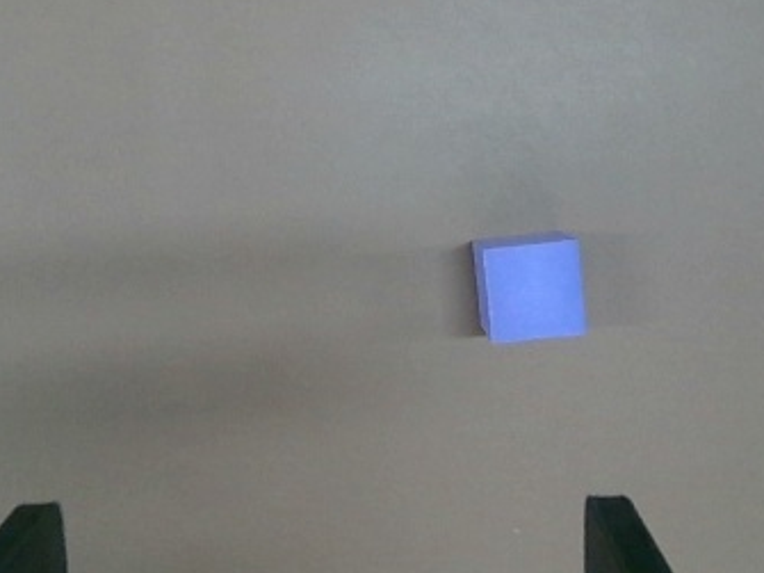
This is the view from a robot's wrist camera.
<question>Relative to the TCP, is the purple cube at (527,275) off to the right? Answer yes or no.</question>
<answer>yes</answer>
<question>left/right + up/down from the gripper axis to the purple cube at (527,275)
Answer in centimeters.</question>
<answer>Right 10.3 cm and down 3.5 cm.</answer>
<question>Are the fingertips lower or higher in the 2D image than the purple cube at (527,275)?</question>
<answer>Lower.</answer>
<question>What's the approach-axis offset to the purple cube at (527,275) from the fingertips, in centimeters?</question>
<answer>About 38.0 cm.</answer>
